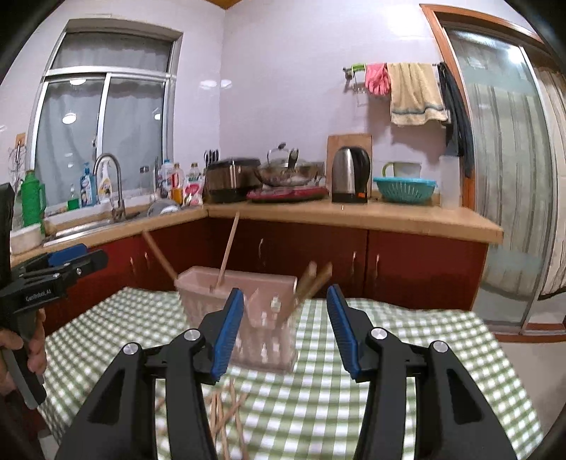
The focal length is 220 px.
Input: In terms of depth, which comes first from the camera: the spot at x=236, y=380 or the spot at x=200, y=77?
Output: the spot at x=236, y=380
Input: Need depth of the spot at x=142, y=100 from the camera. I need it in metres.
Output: around 1.164 m
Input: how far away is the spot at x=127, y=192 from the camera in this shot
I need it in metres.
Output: around 1.177 m
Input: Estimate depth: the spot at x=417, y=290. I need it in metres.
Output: around 0.540 m
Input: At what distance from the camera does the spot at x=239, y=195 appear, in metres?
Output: around 1.089 m
